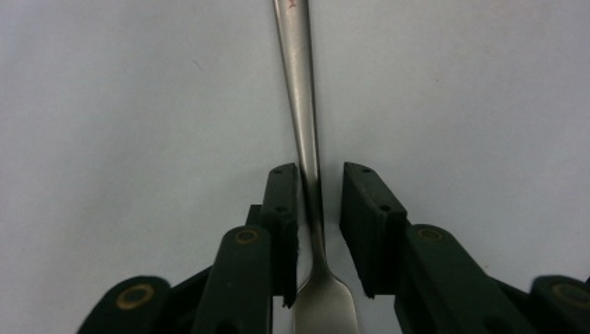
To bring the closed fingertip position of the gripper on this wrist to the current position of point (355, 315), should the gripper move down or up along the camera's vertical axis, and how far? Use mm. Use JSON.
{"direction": "down", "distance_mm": 42}

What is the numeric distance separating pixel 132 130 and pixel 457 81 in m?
0.12

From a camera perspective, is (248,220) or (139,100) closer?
(248,220)

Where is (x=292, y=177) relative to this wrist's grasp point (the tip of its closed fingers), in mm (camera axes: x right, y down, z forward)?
(-10, -5, -27)

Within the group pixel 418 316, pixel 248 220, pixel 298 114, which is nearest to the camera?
pixel 418 316

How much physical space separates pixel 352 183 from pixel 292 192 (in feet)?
0.06

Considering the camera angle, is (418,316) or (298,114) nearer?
(418,316)

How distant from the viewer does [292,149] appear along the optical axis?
0.11 metres

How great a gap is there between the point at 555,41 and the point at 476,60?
2.9 centimetres

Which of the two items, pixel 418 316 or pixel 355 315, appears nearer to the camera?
pixel 418 316

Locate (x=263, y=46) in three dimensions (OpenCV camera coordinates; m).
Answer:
(-0.011, -0.043, 0.107)

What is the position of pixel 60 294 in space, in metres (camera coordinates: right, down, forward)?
(-0.087, 0.047, 0.111)

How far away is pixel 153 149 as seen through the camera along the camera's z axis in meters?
0.11

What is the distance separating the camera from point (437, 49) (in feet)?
0.35

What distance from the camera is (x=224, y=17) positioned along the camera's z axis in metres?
0.11

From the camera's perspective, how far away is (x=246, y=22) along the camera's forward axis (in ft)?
0.35

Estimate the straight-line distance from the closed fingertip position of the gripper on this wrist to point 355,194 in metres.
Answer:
0.03

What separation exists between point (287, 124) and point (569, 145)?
0.339 ft

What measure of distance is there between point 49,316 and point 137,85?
0.301 feet

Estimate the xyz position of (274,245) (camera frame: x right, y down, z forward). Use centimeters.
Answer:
(-0.5, 1.8, 7.0)

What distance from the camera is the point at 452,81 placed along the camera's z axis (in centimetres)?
10.8

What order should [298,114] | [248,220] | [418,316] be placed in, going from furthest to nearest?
[298,114] → [248,220] → [418,316]

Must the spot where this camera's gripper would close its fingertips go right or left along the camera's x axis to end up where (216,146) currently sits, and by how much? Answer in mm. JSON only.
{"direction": "left", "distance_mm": 38}

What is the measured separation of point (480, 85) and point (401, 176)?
1.70 inches

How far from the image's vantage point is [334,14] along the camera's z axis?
106 millimetres

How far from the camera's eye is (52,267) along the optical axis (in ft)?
0.36

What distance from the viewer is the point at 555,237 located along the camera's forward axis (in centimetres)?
11.1
